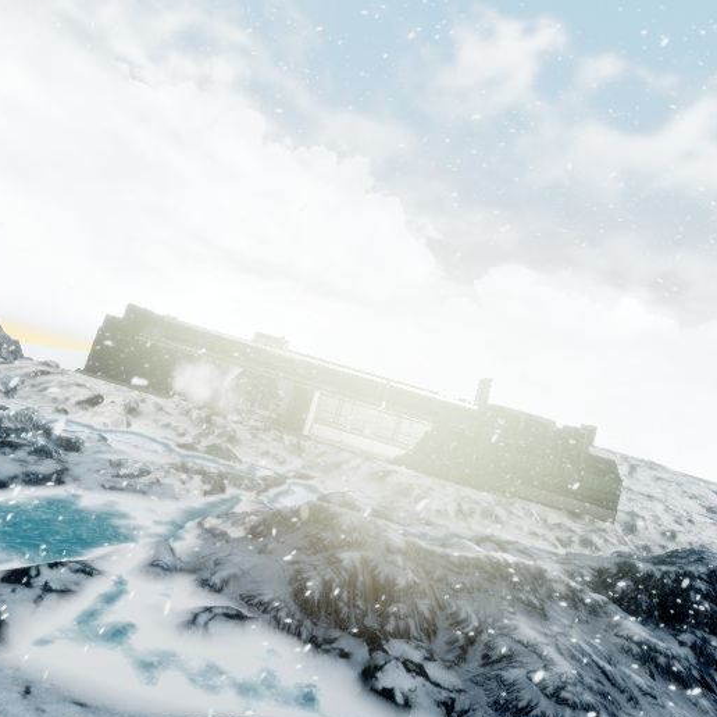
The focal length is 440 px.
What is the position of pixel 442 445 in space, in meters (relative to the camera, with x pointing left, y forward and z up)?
(-4.92, 26.23, -5.08)

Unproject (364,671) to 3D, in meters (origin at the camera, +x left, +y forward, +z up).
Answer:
(-0.11, 7.82, -5.30)

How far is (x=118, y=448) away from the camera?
17258mm

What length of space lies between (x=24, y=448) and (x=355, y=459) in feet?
47.1

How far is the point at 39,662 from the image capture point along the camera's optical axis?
20.7ft

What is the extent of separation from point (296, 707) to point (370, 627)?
6.72 ft

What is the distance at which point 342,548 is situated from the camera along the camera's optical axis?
10.6m

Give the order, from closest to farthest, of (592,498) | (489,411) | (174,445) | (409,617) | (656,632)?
(409,617) → (656,632) → (174,445) → (592,498) → (489,411)

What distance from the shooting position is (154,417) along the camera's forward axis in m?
21.9

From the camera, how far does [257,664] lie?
25.0ft

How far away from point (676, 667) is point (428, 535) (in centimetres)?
853

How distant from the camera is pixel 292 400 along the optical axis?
26737mm

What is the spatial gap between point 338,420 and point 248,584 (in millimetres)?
17189

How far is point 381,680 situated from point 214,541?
5.32m

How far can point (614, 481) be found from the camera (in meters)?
25.8

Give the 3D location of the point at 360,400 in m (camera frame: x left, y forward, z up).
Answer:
(-0.14, 26.96, -2.57)

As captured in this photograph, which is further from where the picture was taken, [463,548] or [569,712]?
[463,548]

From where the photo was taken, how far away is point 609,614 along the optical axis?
11670 mm

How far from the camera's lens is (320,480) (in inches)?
824

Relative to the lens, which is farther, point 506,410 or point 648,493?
point 648,493

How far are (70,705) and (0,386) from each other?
18571 mm

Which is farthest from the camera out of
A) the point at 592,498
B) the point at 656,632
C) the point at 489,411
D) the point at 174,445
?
the point at 489,411

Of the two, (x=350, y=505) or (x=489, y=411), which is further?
(x=489, y=411)
